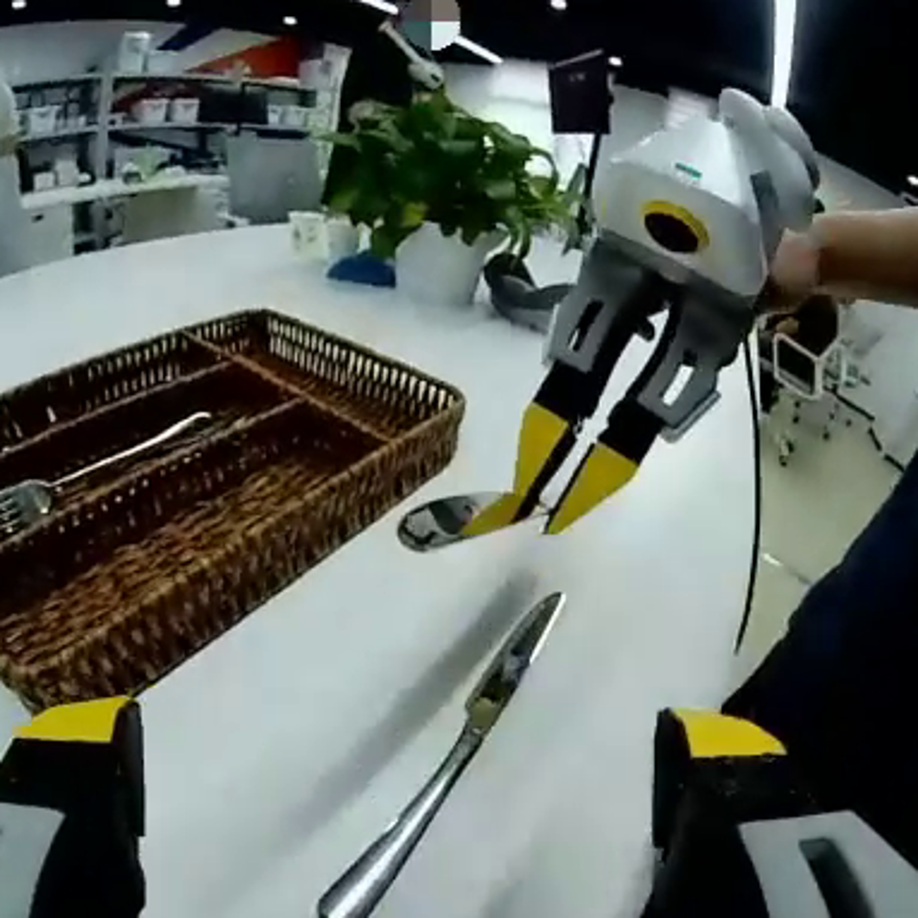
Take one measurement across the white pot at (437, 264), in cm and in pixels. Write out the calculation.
Physical span: about 13.4 cm
Edge pixels: (395, 258), (481, 270)
Span in the image = sqrt((481 - 395)^2 + (270 - 258)^2) = 87 px
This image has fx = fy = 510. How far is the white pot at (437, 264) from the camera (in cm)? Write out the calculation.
Distance from the camera = focal length * physical span / span in the image = 510 * 13.4 / 87 = 78.6 cm
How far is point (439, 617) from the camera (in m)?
0.270
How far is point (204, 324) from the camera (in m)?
0.438
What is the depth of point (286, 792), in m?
0.175
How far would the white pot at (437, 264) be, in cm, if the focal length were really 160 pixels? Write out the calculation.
Distance from the camera = focal length * physical span / span in the image = 160 * 13.4 / 87 = 24.6 cm
